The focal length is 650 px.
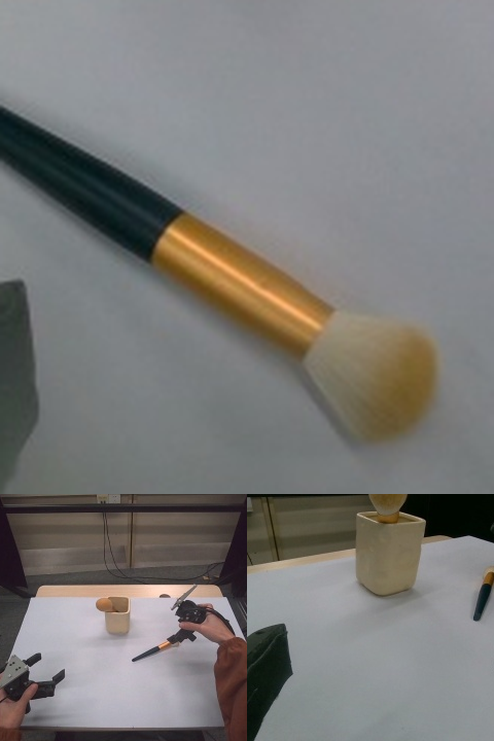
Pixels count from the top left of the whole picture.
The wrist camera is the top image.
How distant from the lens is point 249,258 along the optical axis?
0.532ft

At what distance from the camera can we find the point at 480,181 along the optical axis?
0.178m

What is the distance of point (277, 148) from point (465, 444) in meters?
0.094

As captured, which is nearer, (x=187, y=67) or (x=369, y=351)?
(x=369, y=351)

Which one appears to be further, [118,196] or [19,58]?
[19,58]

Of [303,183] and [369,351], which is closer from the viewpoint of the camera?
[369,351]

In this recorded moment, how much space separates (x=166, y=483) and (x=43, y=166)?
9.0cm

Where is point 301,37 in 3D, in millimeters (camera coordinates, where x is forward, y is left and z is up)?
(189, -16, 60)

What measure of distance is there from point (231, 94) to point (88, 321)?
75mm

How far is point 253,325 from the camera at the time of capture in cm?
16.2

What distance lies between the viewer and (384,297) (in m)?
0.174

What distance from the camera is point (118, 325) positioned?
0.177m

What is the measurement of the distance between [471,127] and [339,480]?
0.338ft

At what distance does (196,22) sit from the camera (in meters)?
0.192

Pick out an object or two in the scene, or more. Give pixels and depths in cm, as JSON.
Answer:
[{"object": "makeup brush", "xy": [172, 253], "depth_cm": 16.4}]

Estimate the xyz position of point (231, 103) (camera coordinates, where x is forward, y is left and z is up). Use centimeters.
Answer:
(18.7, 0.4, 4.1)

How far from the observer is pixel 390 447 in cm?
16.7

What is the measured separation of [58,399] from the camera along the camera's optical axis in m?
0.175
